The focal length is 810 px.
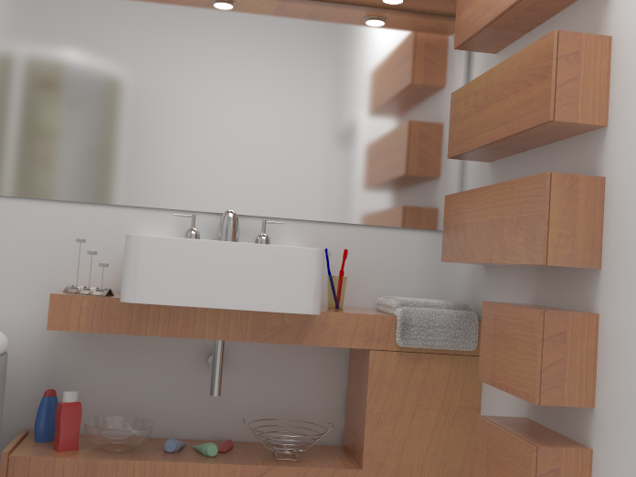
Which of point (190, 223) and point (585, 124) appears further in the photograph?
point (190, 223)

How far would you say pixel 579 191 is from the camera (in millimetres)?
2152

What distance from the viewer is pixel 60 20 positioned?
10.1ft

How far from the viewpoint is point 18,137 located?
9.97ft

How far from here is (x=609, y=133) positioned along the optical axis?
2.16 m

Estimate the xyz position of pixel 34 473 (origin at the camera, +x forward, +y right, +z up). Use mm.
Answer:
(2694, -939, -778)

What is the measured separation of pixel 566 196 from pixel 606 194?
0.36ft

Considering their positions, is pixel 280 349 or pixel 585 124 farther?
pixel 280 349

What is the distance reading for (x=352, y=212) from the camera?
3.24 meters

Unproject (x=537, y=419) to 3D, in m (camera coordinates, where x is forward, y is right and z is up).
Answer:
(2.48, 0.66, -0.54)

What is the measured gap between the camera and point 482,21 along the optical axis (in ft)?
8.92

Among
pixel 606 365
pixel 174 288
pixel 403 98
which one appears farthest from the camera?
pixel 403 98

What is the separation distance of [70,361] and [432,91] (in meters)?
1.78

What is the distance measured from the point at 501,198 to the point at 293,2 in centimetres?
131

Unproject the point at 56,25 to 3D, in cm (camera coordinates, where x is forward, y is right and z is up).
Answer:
(307, -101, 82)

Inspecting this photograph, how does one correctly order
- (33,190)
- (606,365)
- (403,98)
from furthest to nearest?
(403,98) → (33,190) → (606,365)

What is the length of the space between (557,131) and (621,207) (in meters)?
0.33

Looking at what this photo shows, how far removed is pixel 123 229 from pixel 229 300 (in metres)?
0.71

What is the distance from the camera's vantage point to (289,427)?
3.19 m

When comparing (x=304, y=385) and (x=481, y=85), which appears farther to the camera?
(x=304, y=385)

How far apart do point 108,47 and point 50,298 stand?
3.34 ft

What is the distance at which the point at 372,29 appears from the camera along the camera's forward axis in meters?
3.27

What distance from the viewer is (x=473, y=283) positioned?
3.10 metres
